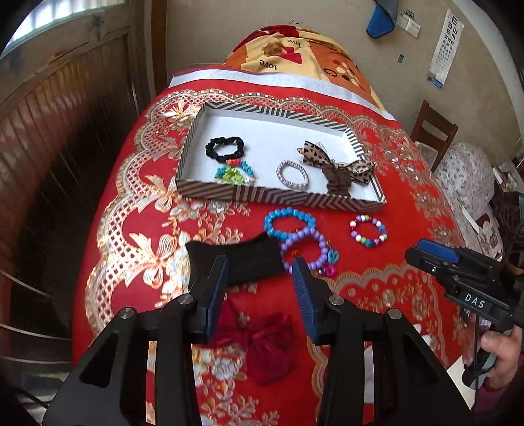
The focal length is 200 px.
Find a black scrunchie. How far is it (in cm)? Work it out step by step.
Pixel: (213, 152)
Endpoints: (205, 151), (243, 149)
Apparent span = √((243 - 205)² + (151 - 149)²) = 38 px
True span ≈ 6.3 cm
Distance = focal length × true span / apparent span = 200 × 6.3 / 38 = 33.2 cm
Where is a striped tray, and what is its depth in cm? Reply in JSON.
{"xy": [282, 197], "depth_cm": 27.1}
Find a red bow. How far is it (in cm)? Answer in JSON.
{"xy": [262, 347], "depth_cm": 16.9}
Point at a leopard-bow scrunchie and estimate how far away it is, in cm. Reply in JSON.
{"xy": [341, 170], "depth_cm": 33.3}
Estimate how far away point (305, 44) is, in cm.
53.3
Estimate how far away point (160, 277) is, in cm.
20.7
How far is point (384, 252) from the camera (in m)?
0.278
